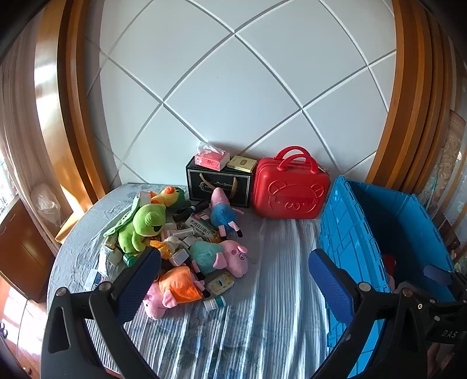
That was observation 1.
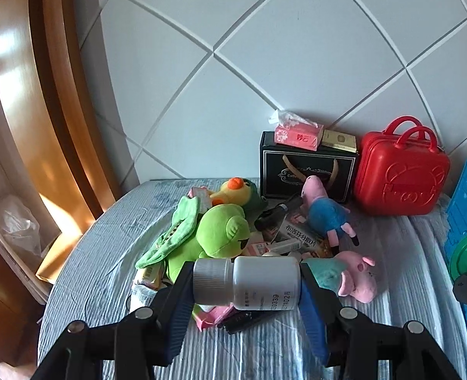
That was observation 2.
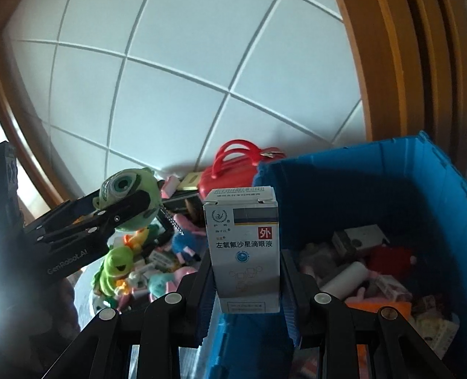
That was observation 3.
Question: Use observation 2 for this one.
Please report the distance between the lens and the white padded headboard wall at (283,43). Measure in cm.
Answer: 56.3

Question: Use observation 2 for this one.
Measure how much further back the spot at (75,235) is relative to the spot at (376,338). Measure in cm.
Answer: 88.0

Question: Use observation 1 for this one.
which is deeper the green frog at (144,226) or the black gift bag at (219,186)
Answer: black gift bag

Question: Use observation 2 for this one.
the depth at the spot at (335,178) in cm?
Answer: 62.5

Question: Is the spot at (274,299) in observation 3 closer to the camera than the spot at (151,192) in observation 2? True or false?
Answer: True

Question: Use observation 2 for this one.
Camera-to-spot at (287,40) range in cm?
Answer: 55.6

